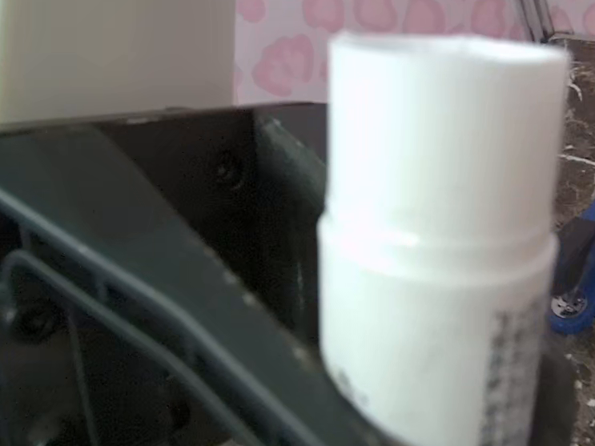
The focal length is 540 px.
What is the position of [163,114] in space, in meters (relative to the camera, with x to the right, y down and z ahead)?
(-0.024, -0.019, 0.107)

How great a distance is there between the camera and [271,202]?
0.117 meters

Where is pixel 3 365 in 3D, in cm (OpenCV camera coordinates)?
(-4.3, 2.0, 9.4)

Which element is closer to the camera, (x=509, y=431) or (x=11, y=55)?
(x=509, y=431)

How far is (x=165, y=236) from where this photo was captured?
75 mm

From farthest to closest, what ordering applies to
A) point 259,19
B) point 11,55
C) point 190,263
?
point 259,19
point 11,55
point 190,263

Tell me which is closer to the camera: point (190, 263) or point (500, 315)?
point (500, 315)

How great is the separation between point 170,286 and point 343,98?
0.032 metres

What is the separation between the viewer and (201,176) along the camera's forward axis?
113 millimetres

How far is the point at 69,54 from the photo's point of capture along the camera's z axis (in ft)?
0.368

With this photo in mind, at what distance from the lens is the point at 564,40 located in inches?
28.15

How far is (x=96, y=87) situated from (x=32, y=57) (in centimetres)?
1.2

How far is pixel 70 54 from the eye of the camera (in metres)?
0.112

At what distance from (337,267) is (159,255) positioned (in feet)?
0.090

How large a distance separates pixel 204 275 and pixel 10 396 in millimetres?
46

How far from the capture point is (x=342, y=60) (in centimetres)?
4.8

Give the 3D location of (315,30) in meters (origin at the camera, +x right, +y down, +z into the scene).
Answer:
(0.029, -0.236, 0.709)

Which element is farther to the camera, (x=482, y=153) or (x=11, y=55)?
(x=11, y=55)

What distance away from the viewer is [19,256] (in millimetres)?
82

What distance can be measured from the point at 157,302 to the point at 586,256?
0.394 m

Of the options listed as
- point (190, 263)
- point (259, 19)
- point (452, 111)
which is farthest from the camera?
point (259, 19)

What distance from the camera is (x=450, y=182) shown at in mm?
45
